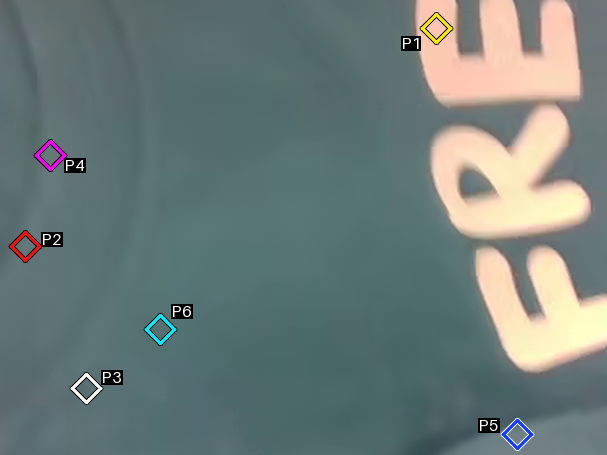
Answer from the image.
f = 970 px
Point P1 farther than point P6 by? 50 mm
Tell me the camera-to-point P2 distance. 229 mm
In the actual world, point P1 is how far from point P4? 118 mm
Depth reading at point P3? 226 mm
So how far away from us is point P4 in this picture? 236 mm
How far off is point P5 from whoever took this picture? 262 mm
